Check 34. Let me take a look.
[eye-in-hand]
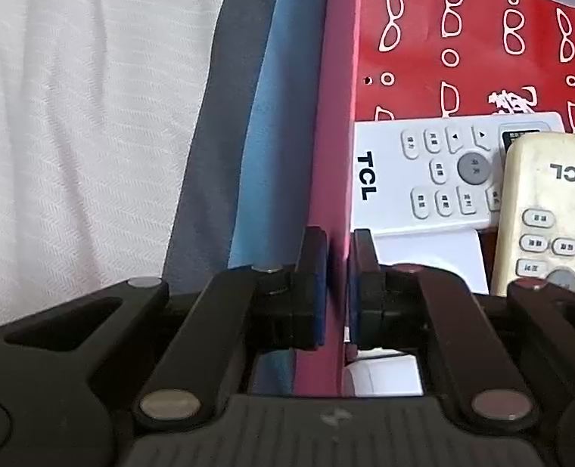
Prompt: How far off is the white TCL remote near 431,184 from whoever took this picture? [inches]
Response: 9.5 inches

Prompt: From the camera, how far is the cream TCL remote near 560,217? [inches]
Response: 8.8 inches

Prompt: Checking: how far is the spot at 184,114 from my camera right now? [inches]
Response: 10.5 inches

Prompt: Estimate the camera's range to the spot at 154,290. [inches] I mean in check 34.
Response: 3.7 inches

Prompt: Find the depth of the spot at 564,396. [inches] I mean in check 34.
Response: 2.6 inches

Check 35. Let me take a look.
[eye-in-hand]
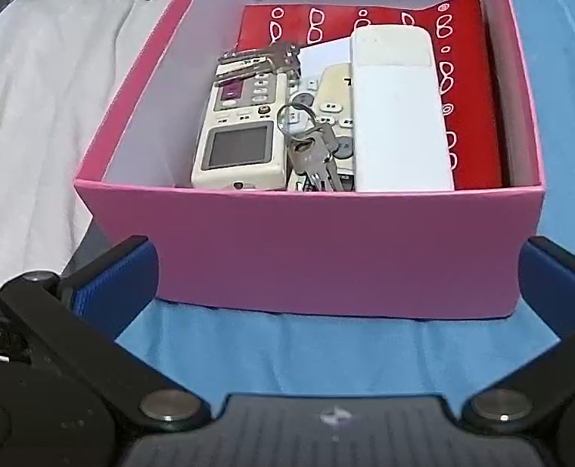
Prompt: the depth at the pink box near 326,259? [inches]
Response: 9.9 inches

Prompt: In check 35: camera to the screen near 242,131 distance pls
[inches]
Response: 12.9 inches

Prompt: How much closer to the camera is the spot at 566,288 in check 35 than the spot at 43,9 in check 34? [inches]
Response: 6.7 inches

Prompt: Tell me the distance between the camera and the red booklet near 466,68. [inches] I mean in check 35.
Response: 13.9 inches

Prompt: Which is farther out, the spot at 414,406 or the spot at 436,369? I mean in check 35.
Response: The spot at 436,369

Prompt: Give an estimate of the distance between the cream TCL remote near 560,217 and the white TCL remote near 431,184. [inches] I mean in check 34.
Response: 2.3 inches

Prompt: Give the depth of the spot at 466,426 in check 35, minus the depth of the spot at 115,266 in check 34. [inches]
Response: -6.9 inches

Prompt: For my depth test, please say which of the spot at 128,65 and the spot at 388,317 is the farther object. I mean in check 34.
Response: The spot at 128,65

